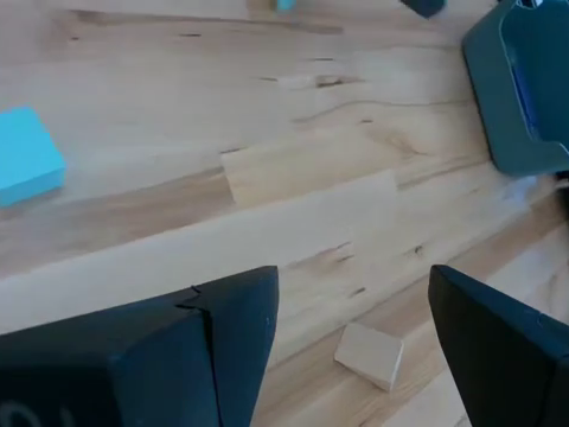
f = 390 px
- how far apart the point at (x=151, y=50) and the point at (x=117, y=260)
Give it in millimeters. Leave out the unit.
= 125
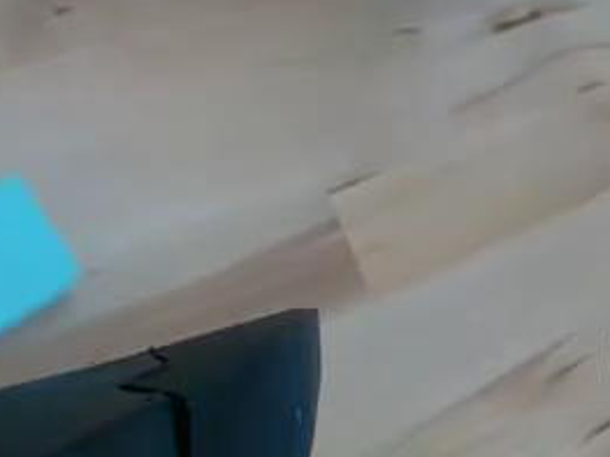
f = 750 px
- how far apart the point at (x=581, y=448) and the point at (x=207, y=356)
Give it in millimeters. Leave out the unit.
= 223
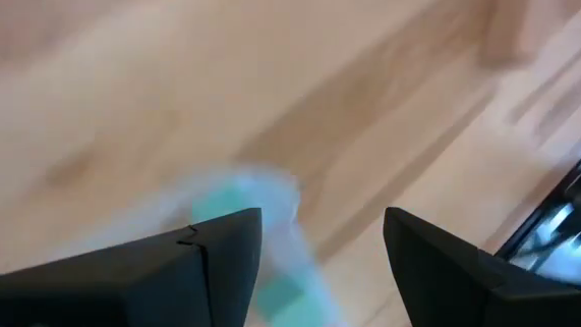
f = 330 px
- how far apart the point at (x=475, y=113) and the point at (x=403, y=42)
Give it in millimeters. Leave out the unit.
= 95
